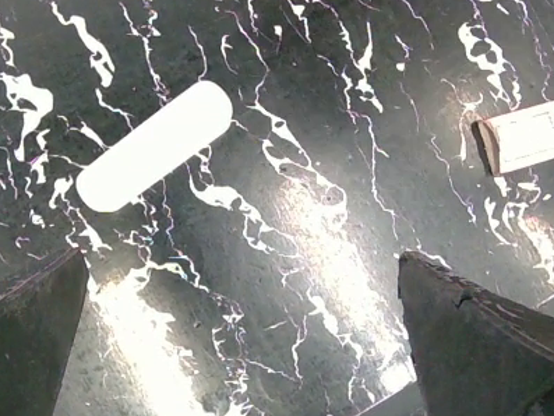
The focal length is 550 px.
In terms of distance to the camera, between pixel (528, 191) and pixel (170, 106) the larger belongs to pixel (528, 191).
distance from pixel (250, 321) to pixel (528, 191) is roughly 0.22 m
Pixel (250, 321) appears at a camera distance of 0.36 m.
